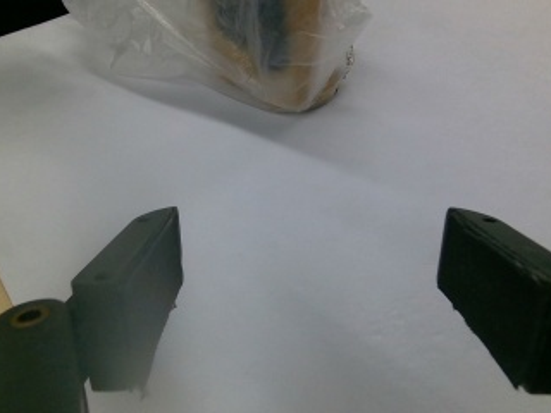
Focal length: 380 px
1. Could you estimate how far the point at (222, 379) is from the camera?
151 mm
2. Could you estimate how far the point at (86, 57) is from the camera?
405 mm
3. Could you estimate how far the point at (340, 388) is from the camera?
143 mm
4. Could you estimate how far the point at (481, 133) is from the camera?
235 mm
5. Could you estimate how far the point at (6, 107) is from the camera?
348 mm
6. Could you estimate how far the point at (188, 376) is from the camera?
154 mm
